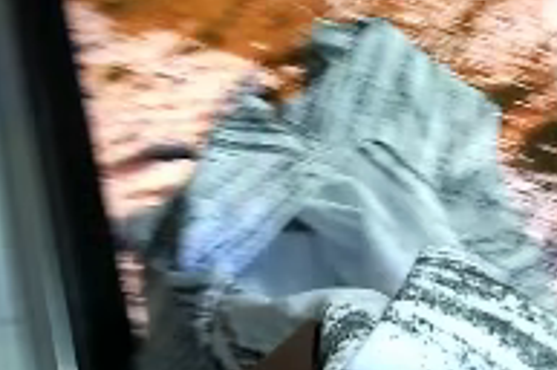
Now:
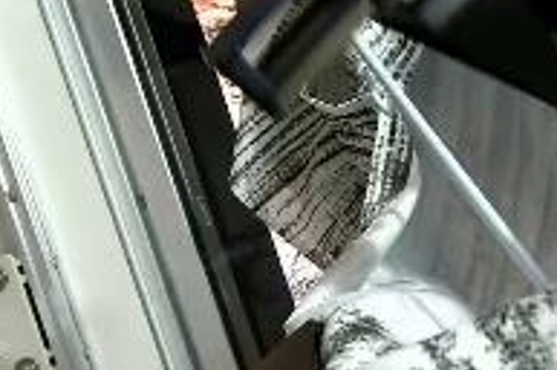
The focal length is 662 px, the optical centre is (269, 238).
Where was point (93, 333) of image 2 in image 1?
out of view
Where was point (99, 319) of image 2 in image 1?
out of view
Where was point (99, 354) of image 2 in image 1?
out of view
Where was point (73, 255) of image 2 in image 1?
out of view
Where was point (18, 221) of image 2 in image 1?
out of view
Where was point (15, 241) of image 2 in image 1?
out of view
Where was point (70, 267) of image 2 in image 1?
out of view
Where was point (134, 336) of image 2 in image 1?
out of view
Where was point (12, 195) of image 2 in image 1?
out of view
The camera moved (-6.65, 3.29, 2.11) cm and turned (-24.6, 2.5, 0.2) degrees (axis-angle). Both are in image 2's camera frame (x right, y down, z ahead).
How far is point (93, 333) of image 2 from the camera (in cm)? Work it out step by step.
In image 1: out of view, so can't triangulate
Estimated depth ≈ 45.6 cm
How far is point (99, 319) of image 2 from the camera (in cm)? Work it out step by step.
In image 1: out of view, so can't triangulate
Estimated depth ≈ 45.6 cm
